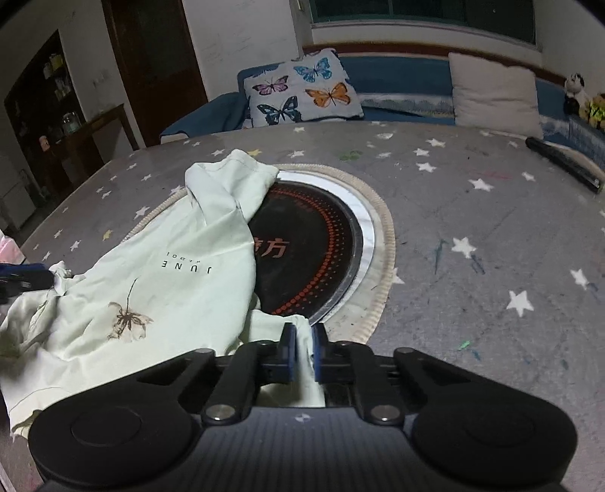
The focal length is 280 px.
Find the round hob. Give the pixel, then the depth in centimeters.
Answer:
(314,257), 22.9 centimeters

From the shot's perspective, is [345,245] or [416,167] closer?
[345,245]

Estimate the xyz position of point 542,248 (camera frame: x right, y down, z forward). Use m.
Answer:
(0.218, -0.014, 0.188)

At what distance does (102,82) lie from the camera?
176.2 cm

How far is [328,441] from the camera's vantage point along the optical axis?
48 mm

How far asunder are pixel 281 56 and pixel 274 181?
1789 millimetres

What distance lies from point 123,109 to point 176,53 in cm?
78.0

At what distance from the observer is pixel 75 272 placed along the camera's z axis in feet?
0.899

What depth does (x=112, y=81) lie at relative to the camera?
5.795 ft

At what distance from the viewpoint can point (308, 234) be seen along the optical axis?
0.250 meters

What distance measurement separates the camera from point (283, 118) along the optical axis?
4.369ft

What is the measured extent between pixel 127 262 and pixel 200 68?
2.139m

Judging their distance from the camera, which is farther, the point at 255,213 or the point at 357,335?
the point at 255,213

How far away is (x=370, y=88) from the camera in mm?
1431

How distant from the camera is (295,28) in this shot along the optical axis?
1398mm

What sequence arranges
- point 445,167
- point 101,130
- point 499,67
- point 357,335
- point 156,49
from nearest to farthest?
point 357,335 < point 445,167 < point 499,67 < point 156,49 < point 101,130

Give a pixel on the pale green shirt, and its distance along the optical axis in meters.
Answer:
[159,280], 0.201 meters

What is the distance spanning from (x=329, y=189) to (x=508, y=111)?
62.11 inches

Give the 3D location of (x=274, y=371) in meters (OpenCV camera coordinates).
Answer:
(-0.010, 0.037, 0.091)
